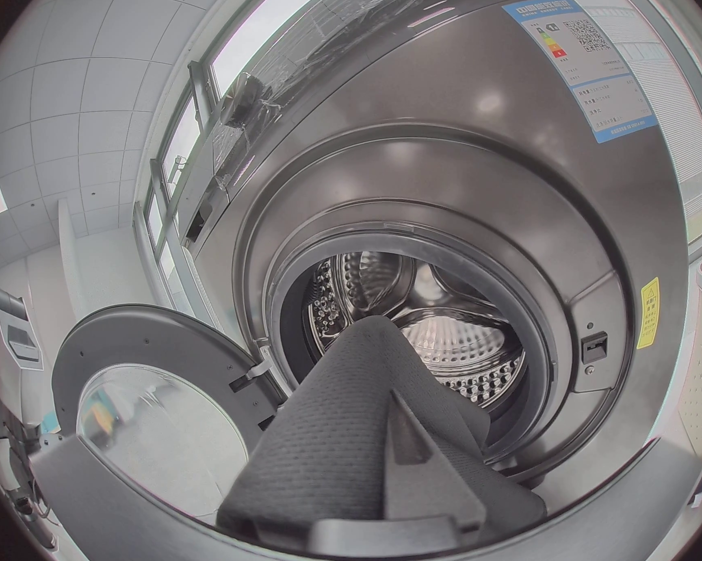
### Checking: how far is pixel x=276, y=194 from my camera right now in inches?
The camera is 7.6 inches from pixel x=276, y=194.

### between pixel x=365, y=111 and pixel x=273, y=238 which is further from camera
Pixel x=273, y=238, I'd say.

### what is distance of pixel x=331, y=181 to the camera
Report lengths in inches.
Looks like 6.3 inches.

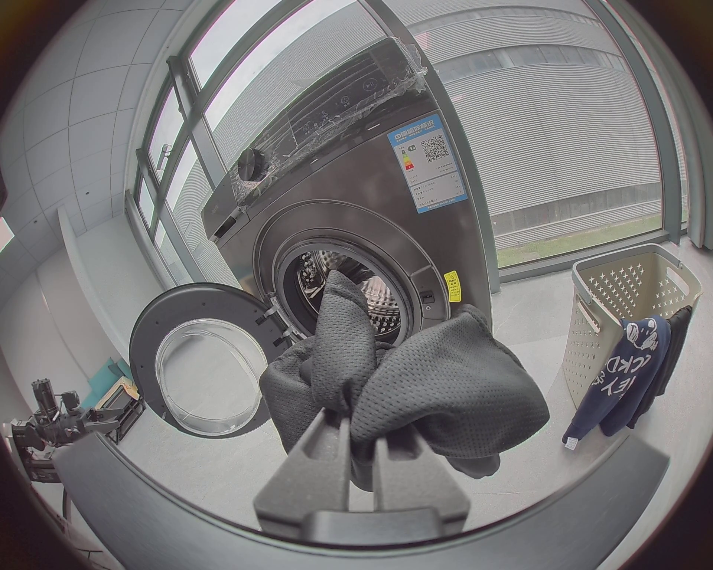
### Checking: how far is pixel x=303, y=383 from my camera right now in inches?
The camera is 3.8 inches from pixel x=303, y=383.

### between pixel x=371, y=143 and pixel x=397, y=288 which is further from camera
Pixel x=397, y=288, I'd say.

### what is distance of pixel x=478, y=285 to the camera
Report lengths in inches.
Looks like 10.1 inches.

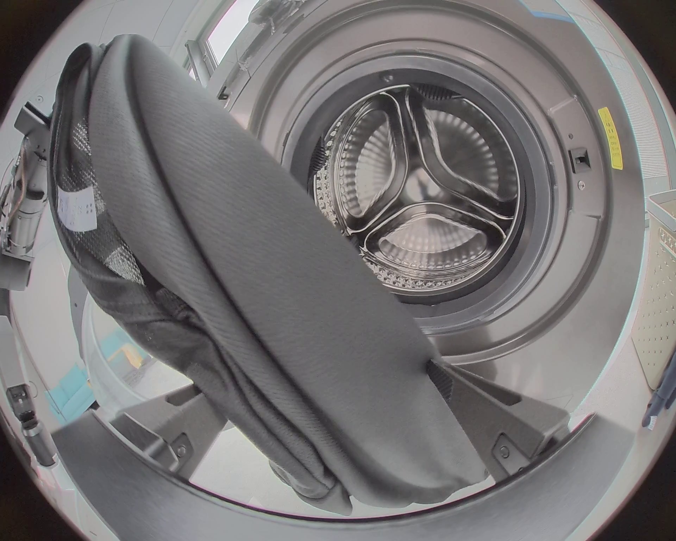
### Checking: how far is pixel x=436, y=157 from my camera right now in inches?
The camera is 13.2 inches from pixel x=436, y=157.

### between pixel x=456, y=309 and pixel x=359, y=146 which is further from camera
Pixel x=359, y=146, I'd say.

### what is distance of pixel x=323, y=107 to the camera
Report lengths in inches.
Looks like 6.2 inches.

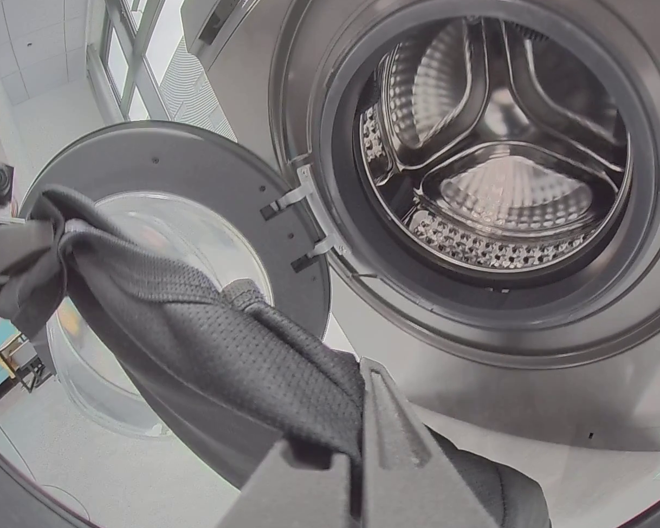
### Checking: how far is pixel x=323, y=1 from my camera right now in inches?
The camera is 7.0 inches from pixel x=323, y=1.

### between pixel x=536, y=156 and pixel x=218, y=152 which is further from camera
Pixel x=536, y=156, I'd say.

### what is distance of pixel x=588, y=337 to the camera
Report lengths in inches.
Looks like 8.5 inches.

